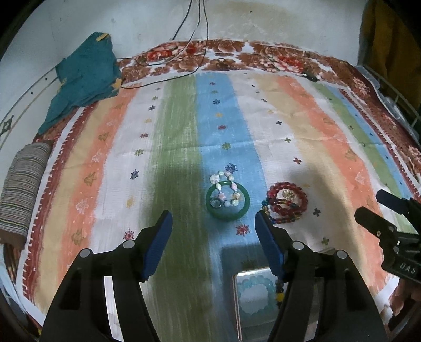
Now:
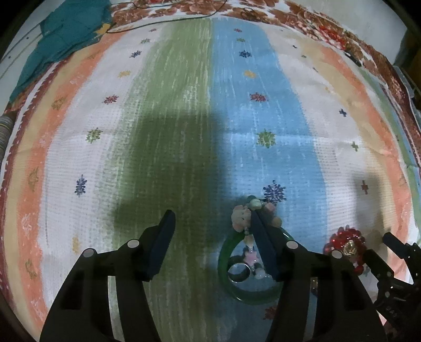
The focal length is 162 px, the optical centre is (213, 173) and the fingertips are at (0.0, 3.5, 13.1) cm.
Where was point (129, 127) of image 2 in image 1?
[157, 148]
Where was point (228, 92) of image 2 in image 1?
[206, 127]
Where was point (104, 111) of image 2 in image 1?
[141, 141]
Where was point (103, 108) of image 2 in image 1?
[140, 140]
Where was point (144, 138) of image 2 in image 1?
[166, 153]
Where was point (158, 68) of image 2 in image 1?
[167, 117]
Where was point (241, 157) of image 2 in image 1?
[213, 155]
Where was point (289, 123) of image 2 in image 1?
[238, 136]
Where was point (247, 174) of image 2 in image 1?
[217, 162]
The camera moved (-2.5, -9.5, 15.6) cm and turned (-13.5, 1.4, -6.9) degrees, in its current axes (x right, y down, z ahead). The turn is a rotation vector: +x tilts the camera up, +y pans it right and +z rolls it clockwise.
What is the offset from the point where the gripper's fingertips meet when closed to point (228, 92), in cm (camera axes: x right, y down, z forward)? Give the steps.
In image 1: (206, 127)
Lens distortion: too large to triangulate
Depth ≈ 17.5 cm
Right of the camera ≈ 1.8 cm
Down from the camera ≈ -9.7 cm
From the fingertips = (right, down, depth) - fingertips = (1.8, -9.7, 17.5) - (0.0, 3.5, 13.1) = (1.8, -13.2, 4.4) cm
Between the fingers? no
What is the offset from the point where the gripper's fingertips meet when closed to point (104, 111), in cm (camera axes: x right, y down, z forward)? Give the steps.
In image 1: (141, 141)
Lens distortion: too large to triangulate
Depth ≈ 15.4 cm
Right of the camera ≈ -13.4 cm
Down from the camera ≈ -7.6 cm
From the fingertips = (right, down, depth) - fingertips = (-13.4, -7.6, 15.4) - (0.0, 3.5, 13.1) = (-13.4, -11.1, 2.3) cm
Between the fingers? no
